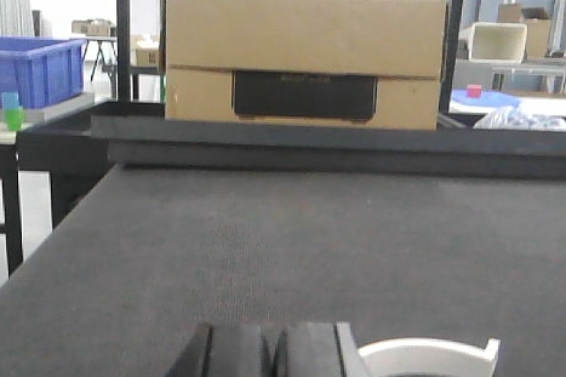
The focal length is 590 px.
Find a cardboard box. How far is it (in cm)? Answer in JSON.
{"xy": [284, 56], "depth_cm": 96.5}
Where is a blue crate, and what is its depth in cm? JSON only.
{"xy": [41, 68], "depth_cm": 154.7}
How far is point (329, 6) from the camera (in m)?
0.954
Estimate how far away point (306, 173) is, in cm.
98.3
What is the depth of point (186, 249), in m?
0.649
